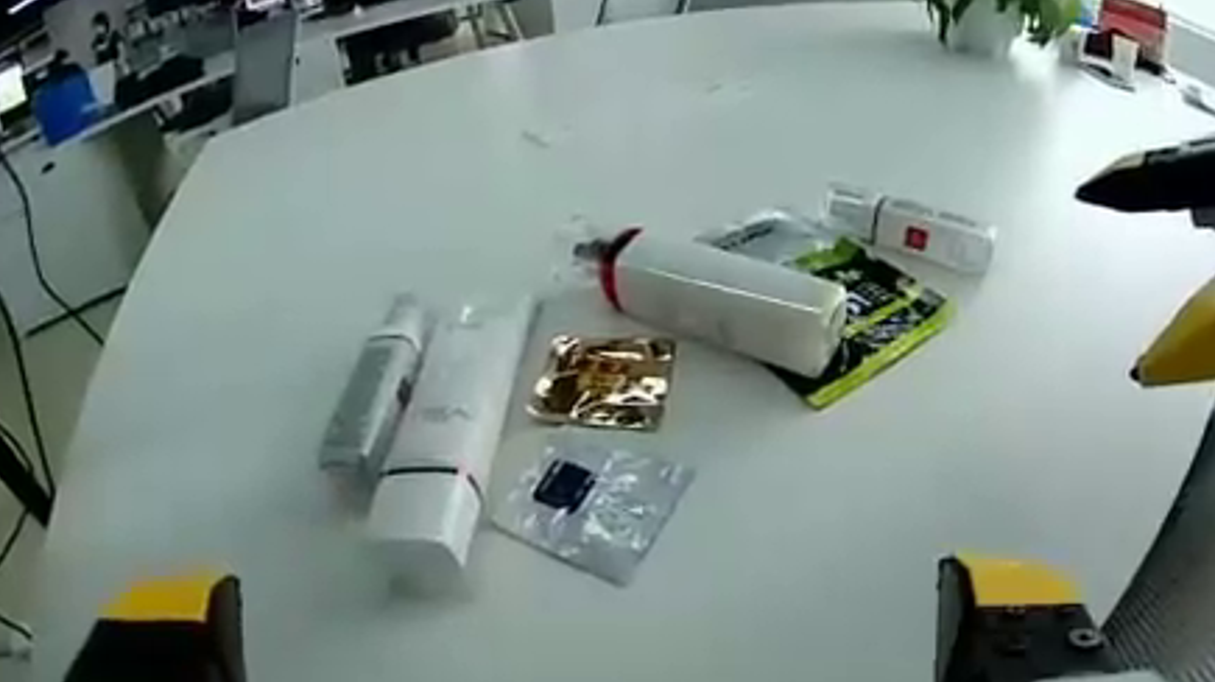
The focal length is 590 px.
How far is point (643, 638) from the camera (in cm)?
18.2
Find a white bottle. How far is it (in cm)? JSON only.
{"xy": [775, 314], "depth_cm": 27.0}
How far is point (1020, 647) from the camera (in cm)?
6.0
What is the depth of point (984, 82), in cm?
69.4
